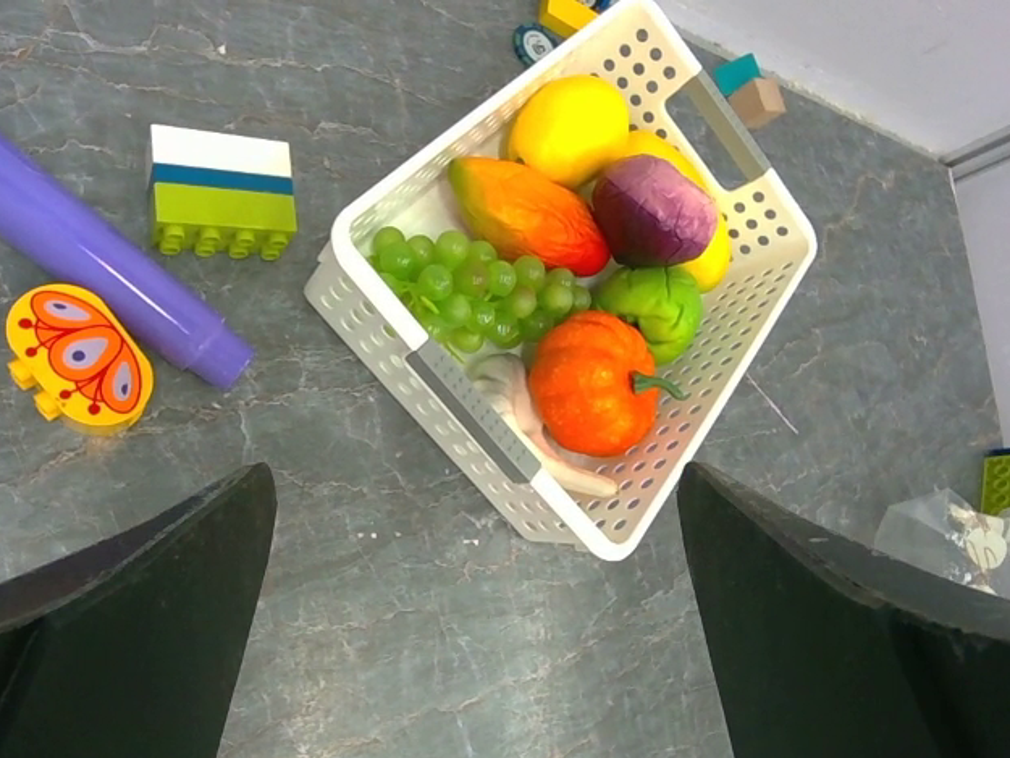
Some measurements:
Could you tell me how long the yellow-orange toy @ <81, 362> is in the real world? A rough figure will do. -> Roughly 7 cm
For a 9.2 cm opening, is the yellow-orange toy @ <81, 362> narrow enough? -> Yes
How far is the yellow fruit @ <571, 125> to the yellow-orange toy @ <81, 362>? A rough figure will do. -> Roughly 29 cm
Give me the depth of the yellow fruit @ <571, 125>. A rough figure will do. -> Roughly 41 cm
